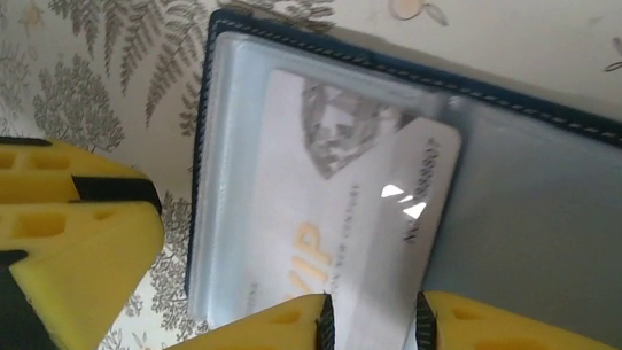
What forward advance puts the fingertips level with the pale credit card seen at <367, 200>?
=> roughly 23 millimeters
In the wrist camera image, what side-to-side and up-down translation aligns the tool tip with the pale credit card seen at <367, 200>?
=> left 2 millimeters; up 13 millimeters
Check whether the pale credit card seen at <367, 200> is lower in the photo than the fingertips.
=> no
